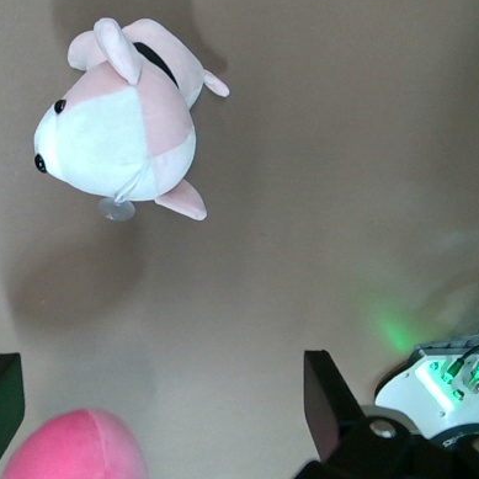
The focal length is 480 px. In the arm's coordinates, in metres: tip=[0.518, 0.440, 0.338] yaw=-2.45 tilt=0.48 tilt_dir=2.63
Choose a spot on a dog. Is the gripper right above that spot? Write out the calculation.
Dog: pixel (121, 134)
Spot straight below the gripper: (124, 132)
Offset right in the picture ≈ -0.002 m
Offset up in the picture ≈ -0.001 m
Picture right, in the arm's axes = (cos(yaw), sin(yaw)) = (cos(-2.45), sin(-2.45)) = (-0.770, -0.638)
Picture up, in the arm's axes = (-sin(yaw), cos(yaw)) = (0.638, -0.770)
Move = offset right × picture right + offset up × picture up = -0.002 × (-0.770, -0.638) + (-0.001) × (0.638, -0.770) = (0.001, 0.002) m
Target = tip + move = (0.518, 0.440) + (0.001, 0.002) = (0.519, 0.442) m
Distance to move = √(0.001² + 0.002²) = 0.002 m
Lined up (within 0.02 m)? 0.002 < 0.02, so yes
